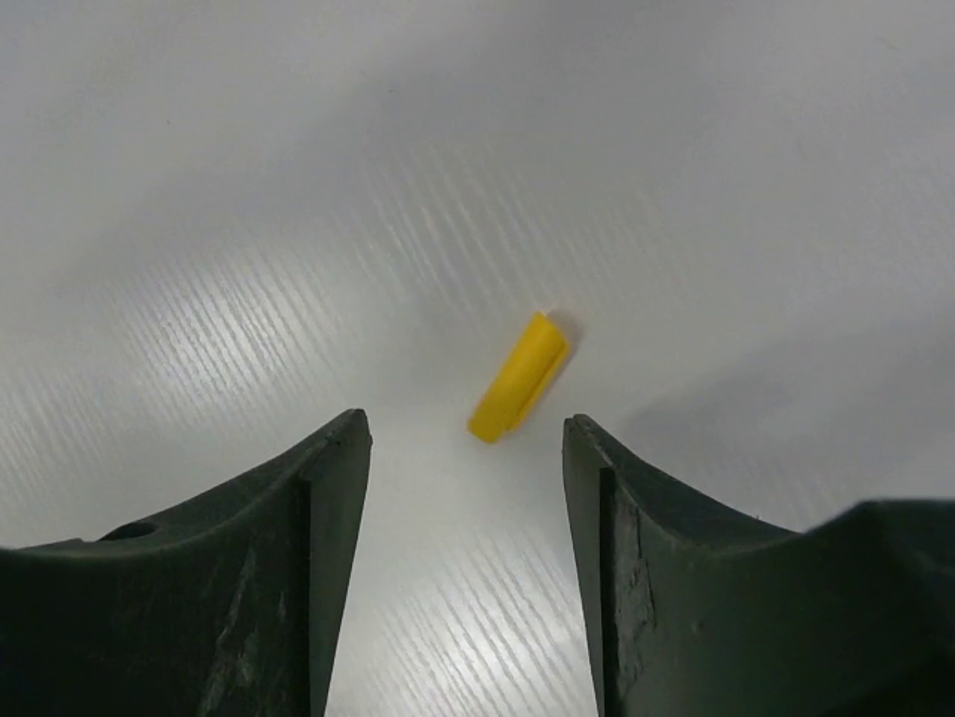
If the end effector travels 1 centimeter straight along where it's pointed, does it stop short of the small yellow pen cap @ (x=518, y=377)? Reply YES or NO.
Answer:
YES
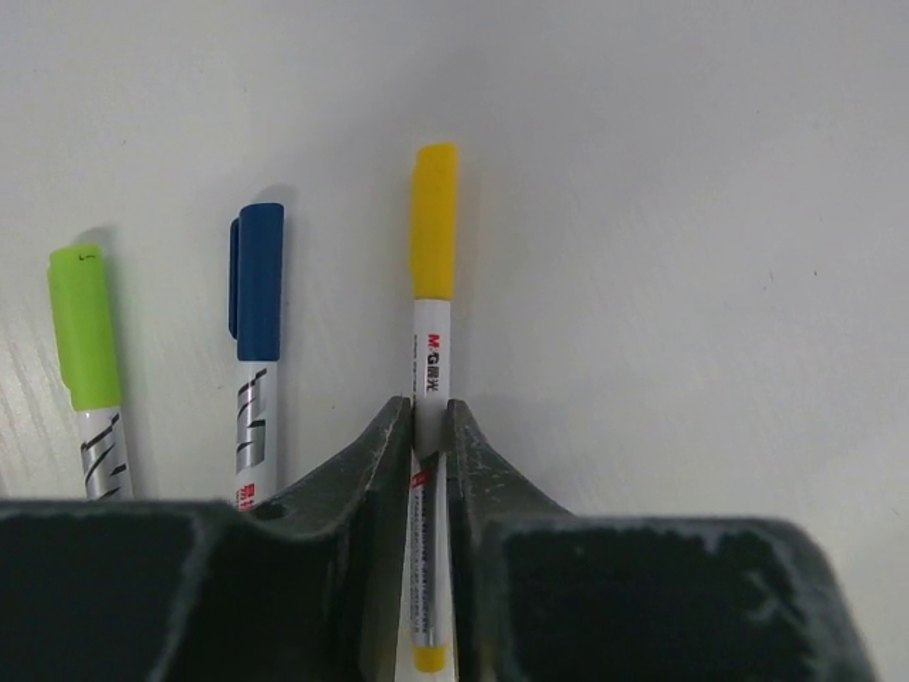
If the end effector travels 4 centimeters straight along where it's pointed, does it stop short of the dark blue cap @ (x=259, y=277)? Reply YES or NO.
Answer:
NO
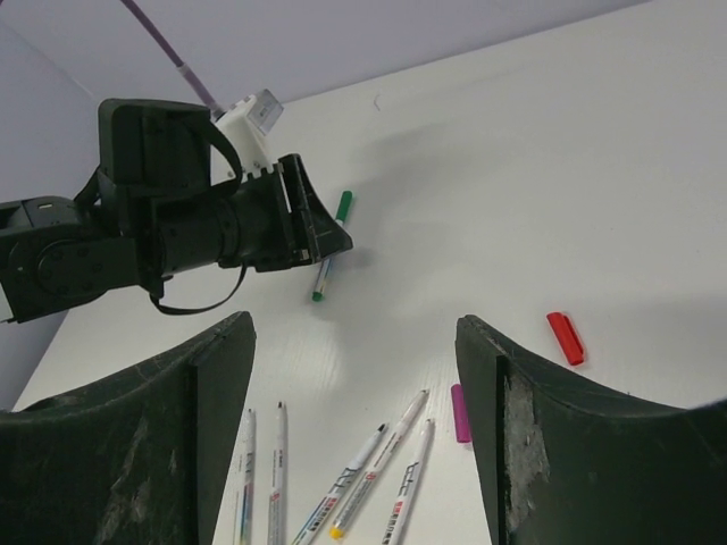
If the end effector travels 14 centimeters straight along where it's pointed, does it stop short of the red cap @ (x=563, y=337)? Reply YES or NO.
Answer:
NO
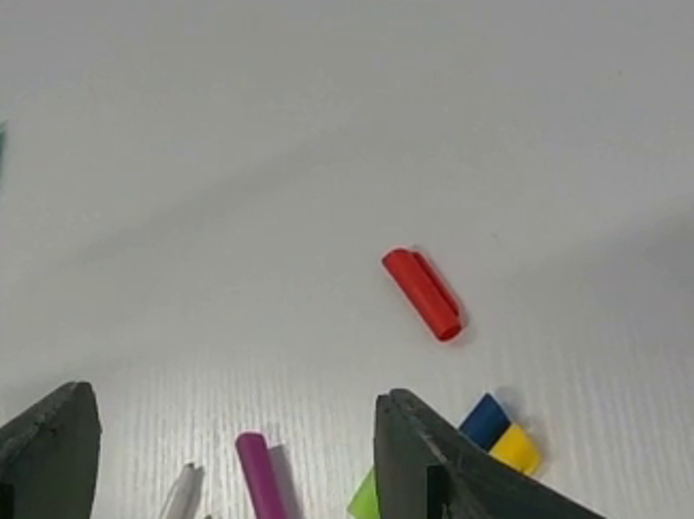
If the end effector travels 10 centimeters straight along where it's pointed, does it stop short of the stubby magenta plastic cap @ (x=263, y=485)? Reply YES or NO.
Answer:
NO
